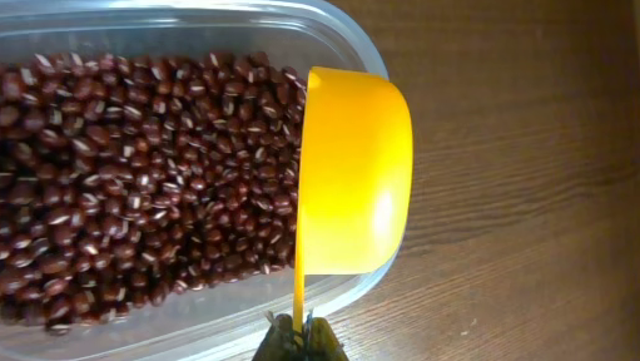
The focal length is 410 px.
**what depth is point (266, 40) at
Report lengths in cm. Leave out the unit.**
15.7

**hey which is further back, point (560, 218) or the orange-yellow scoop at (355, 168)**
point (560, 218)

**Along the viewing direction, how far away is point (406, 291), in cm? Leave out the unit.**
25.9

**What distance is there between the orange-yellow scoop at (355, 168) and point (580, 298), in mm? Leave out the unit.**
346

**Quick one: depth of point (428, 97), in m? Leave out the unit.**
0.274

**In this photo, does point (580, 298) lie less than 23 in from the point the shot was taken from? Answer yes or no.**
yes

